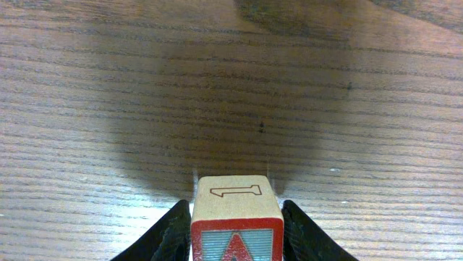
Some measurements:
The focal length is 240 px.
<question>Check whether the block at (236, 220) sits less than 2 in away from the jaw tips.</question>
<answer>Yes.</answer>
